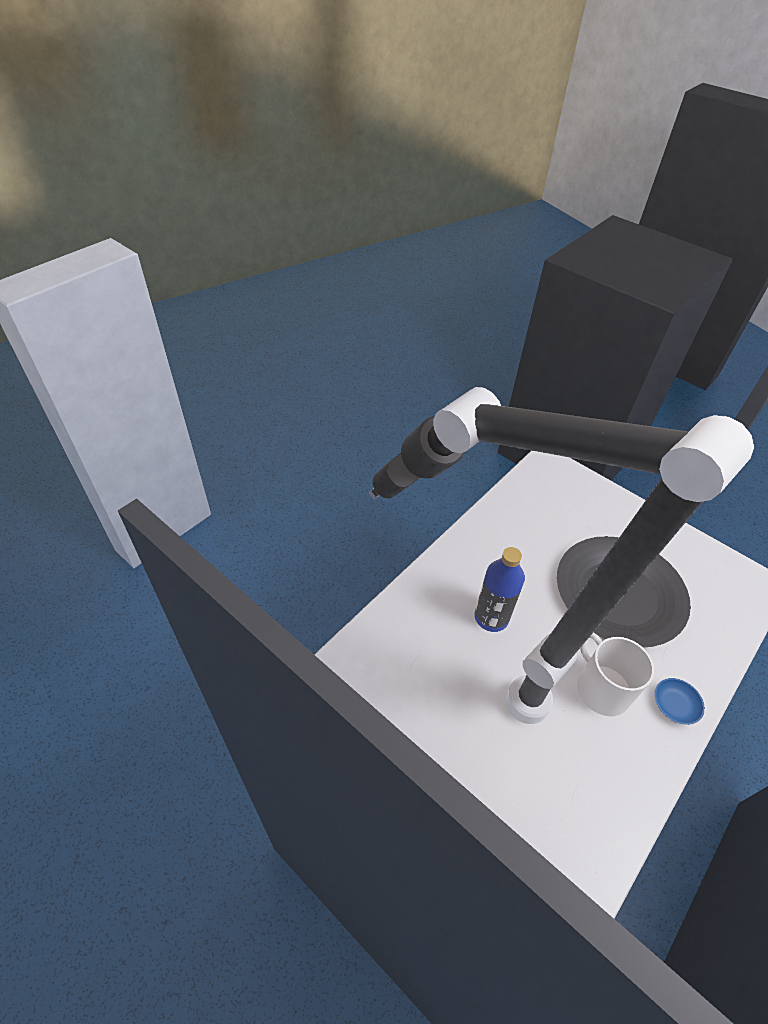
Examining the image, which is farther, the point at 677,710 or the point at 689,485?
the point at 677,710

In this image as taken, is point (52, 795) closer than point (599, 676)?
No

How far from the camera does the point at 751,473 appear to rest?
2.545m

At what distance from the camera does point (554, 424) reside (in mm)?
610

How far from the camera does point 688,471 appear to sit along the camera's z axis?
0.524 m

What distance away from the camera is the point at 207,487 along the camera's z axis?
2.391 meters

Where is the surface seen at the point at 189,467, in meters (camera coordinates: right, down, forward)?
(-0.658, -0.151, 2.076)

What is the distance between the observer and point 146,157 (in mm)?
2741

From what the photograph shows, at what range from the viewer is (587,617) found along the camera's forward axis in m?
0.743

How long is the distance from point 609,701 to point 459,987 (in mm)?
443

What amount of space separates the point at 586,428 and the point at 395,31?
10.650ft

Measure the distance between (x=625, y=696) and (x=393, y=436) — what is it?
1808mm

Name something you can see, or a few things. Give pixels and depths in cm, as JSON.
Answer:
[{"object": "bowl", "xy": [679, 701], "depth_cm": 101.9}, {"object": "mug", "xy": [619, 669], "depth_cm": 104.1}]

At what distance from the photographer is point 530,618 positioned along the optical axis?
3.662 feet

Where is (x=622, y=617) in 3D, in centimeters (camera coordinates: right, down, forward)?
(43.5, 19.3, 112.0)

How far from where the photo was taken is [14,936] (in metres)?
1.457

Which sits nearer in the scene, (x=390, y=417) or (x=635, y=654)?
(x=635, y=654)

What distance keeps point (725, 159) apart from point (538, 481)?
6.136 feet
